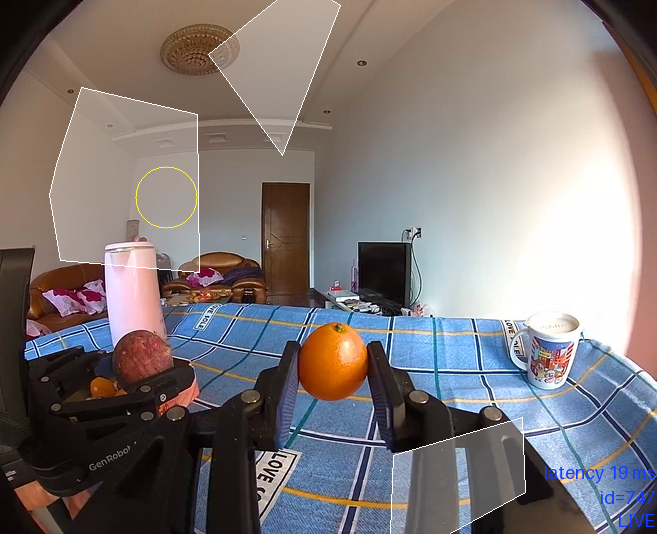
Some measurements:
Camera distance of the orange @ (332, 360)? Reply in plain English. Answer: Maybe 0.1 meters.
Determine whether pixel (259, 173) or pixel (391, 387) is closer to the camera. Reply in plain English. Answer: Should be pixel (391, 387).
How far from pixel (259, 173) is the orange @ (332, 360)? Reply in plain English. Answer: Best guess: 4.6 meters.
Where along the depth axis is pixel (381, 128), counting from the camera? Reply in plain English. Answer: Its depth is about 2.0 meters.
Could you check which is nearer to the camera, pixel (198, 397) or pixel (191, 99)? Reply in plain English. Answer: It looks like pixel (198, 397) is nearer.
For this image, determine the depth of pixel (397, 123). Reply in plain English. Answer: The camera is 1.8 meters from pixel (397, 123).
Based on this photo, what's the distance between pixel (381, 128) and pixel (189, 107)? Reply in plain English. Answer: About 2.6 meters apart.
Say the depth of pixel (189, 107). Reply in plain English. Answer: 2.4 meters, roughly.
